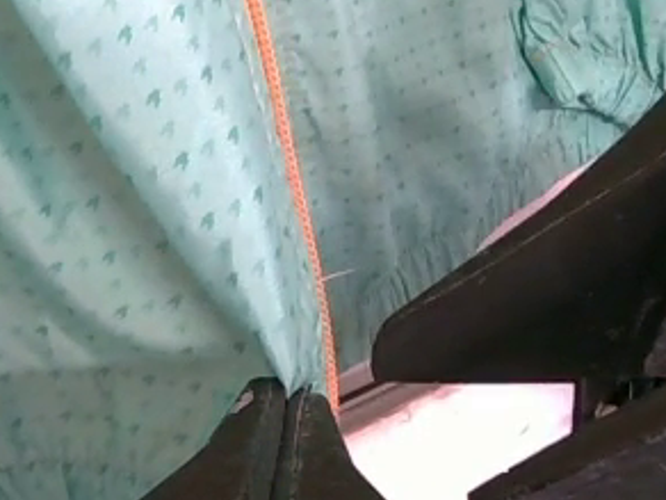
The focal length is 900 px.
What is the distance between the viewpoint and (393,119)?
0.278 meters

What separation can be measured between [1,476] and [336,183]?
12.3 centimetres

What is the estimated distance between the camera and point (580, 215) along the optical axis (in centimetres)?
16.7

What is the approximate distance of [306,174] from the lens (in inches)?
9.75

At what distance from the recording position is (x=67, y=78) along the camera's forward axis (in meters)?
0.135

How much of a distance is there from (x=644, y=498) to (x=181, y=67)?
3.73 inches

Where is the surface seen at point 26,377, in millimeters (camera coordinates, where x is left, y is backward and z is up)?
(57, -165, -24)

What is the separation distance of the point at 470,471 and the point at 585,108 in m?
0.150

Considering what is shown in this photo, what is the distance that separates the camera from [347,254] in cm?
26.4

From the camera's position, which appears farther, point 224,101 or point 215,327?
point 215,327

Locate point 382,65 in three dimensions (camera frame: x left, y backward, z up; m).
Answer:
(-0.014, -0.270, 0.054)

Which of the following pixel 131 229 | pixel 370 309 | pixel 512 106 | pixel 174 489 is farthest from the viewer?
pixel 512 106

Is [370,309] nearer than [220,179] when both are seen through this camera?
No

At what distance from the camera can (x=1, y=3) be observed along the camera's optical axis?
0.148 metres

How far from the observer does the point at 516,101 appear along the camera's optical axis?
32.5 cm

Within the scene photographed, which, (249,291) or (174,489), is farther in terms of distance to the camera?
(249,291)

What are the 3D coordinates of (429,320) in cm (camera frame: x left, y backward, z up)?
(-1.8, -16.9, -1.3)

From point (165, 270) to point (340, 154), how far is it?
0.097 meters

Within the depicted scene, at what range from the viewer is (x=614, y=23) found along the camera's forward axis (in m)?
0.356

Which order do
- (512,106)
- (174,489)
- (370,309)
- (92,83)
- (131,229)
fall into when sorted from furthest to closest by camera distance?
1. (512,106)
2. (370,309)
3. (131,229)
4. (92,83)
5. (174,489)

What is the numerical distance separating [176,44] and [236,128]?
0.60 inches

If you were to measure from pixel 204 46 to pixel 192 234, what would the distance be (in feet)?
0.093

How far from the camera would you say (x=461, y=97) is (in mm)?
293
